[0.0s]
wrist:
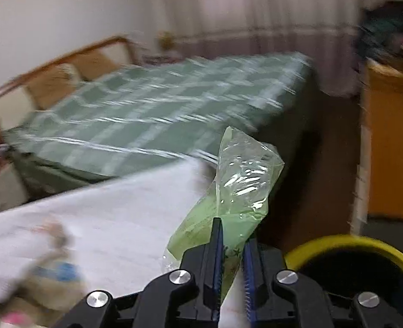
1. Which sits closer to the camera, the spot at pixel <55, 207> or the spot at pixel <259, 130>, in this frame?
The spot at pixel <55, 207>
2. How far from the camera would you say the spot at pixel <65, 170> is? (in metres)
1.17 m
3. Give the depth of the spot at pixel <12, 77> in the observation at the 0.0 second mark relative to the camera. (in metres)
1.90 m
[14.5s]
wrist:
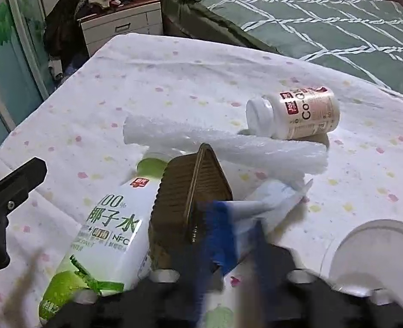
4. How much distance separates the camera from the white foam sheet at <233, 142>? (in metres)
0.17 m
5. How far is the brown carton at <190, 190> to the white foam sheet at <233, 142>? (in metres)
0.05 m
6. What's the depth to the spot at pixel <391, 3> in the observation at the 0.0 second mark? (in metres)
1.52 m
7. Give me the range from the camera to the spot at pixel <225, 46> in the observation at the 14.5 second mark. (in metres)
0.34 m
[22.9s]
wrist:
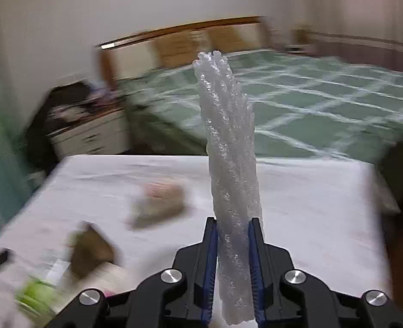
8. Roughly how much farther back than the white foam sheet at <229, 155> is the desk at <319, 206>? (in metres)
0.21 m
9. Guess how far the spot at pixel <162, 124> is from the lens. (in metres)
1.41 m
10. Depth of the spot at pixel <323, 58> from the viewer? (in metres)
2.02 m
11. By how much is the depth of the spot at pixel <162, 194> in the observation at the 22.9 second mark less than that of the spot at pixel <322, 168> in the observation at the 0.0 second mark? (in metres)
1.31 m
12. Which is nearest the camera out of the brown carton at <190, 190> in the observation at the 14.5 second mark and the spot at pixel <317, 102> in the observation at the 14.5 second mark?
The brown carton at <190, 190> in the observation at the 14.5 second mark
